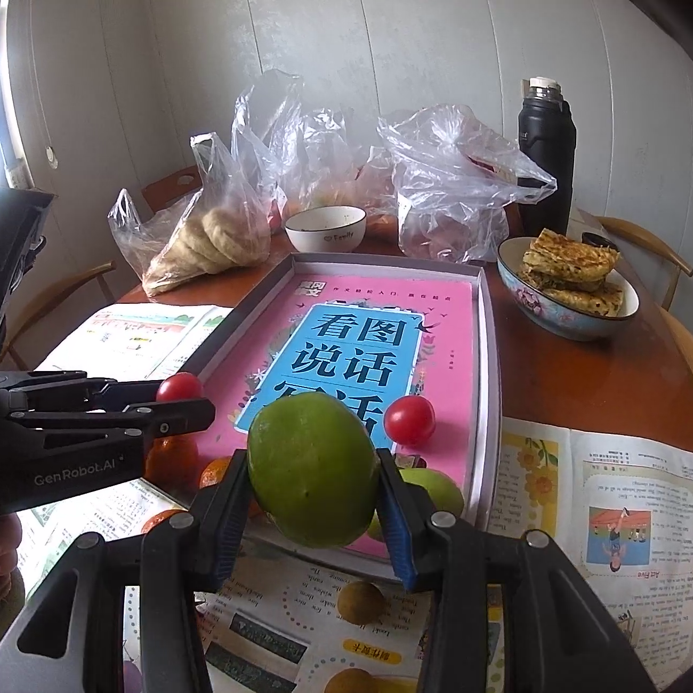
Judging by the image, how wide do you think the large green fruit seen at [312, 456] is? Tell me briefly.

Measured across, the large green fruit seen at [312, 456] comes to 4.0 cm.

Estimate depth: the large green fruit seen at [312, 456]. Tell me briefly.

Along the camera's viewing axis, the large green fruit seen at [312, 456] is 9.2 cm out.

